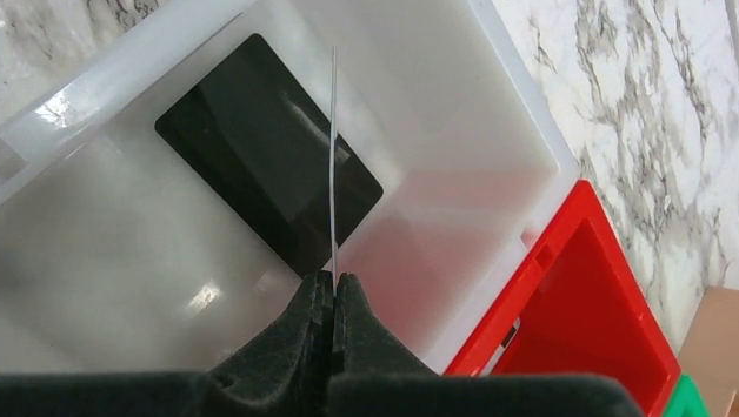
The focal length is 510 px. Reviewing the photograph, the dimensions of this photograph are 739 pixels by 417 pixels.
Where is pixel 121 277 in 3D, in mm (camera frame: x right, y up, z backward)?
(-84, -23, -169)

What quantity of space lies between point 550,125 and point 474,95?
0.026m

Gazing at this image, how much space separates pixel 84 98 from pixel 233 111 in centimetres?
9.3

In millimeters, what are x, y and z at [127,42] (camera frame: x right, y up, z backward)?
(-47, 32, -98)

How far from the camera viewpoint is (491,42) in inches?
5.99

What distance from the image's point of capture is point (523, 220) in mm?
167

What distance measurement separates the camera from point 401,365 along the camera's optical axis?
0.081m

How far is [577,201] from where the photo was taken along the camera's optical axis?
17.6cm

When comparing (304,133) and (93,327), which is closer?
(93,327)

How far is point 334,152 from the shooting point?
0.686 ft

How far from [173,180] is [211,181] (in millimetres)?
13

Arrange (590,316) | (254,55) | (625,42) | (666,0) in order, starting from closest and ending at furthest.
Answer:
(254,55) < (590,316) < (625,42) < (666,0)

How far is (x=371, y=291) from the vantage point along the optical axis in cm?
19.0

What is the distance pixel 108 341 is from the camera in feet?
0.550

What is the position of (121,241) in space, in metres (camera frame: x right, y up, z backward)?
(-0.083, -0.011, -0.169)

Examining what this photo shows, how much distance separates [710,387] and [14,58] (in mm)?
446

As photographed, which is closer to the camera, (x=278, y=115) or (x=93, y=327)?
(x=93, y=327)

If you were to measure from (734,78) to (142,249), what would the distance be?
461 mm

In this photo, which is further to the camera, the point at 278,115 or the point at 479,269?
the point at 278,115

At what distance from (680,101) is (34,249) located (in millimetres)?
403

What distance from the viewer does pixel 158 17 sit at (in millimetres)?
101

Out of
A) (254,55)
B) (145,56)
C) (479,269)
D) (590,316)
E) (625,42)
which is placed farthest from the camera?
(625,42)

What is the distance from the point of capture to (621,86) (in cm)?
32.9
